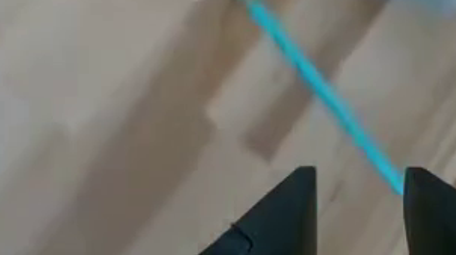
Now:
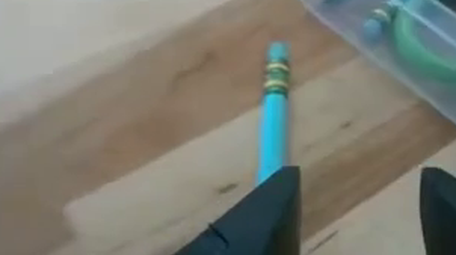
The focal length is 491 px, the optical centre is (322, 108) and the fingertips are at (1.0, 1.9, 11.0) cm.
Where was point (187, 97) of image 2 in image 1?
[234, 26]
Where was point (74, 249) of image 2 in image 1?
[216, 144]
